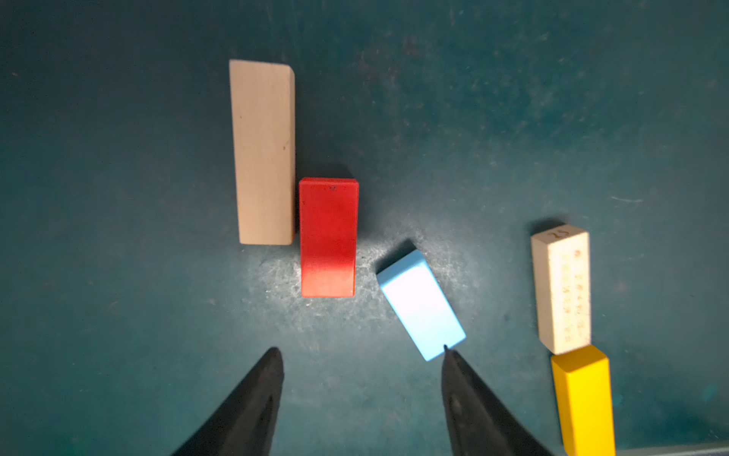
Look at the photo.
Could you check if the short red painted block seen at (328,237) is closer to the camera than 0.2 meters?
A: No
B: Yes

B

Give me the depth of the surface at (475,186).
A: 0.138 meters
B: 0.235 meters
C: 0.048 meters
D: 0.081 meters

A

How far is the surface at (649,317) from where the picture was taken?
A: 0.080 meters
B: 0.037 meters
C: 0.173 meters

C

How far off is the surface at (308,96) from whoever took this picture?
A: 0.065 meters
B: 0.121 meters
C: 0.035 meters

B

